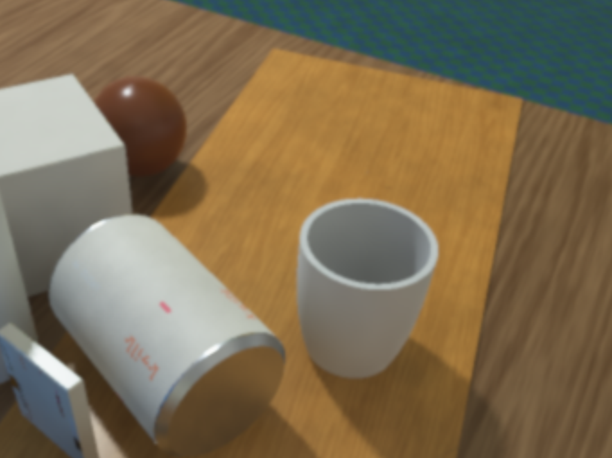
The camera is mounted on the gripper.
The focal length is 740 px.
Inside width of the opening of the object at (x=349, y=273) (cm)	6.2 centimetres
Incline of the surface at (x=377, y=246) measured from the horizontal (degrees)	87 deg
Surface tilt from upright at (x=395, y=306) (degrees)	1 deg
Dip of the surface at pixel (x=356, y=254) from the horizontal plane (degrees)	86 deg
